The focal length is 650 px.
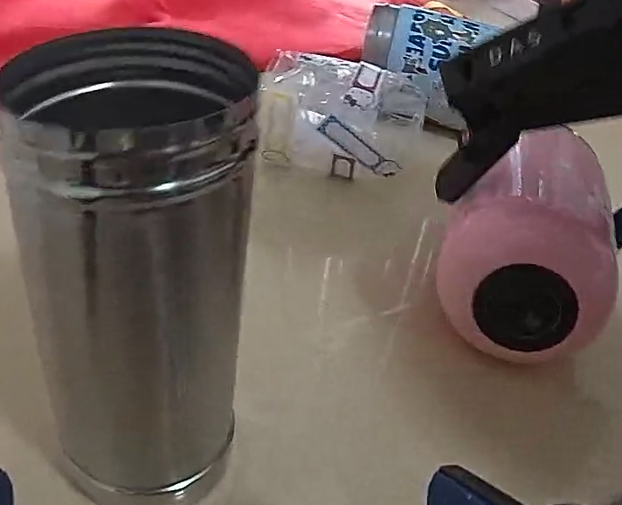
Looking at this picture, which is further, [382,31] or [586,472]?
[382,31]

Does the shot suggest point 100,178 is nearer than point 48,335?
Yes

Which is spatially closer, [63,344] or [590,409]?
[63,344]

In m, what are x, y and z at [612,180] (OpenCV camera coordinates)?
(0.234, -0.059, 0.467)

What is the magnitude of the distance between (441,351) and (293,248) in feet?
0.312

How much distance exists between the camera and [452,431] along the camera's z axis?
0.260m

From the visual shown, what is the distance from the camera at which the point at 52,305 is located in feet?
0.504

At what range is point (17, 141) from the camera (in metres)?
0.127

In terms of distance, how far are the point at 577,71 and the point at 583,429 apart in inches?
6.15

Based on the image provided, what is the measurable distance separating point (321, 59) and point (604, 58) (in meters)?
0.208

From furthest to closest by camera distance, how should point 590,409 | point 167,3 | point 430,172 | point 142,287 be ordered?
point 167,3, point 430,172, point 590,409, point 142,287

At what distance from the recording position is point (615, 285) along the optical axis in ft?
0.832

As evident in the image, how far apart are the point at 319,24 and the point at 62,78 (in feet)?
1.667

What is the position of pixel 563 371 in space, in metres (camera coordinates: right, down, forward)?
(0.124, 0.055, 0.297)

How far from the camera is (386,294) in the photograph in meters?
0.321

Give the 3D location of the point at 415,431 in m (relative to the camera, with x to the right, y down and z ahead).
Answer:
(0.044, 0.072, 0.258)

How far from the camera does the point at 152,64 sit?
0.518 feet

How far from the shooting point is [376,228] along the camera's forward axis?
363 millimetres

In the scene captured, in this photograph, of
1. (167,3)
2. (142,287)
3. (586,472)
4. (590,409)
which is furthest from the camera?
(167,3)

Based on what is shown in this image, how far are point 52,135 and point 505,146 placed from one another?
177 millimetres

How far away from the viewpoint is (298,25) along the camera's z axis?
23.97 inches

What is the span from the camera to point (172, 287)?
15.5cm
